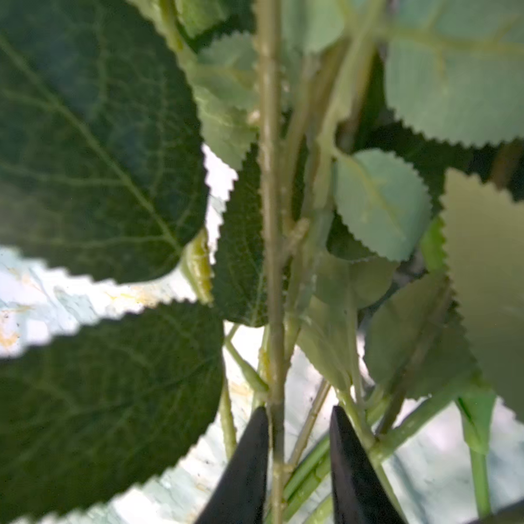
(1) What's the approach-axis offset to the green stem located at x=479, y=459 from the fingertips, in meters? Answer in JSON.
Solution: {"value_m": 0.005}
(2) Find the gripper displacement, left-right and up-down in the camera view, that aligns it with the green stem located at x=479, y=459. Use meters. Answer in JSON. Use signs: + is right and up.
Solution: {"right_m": 0.071, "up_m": -0.026}
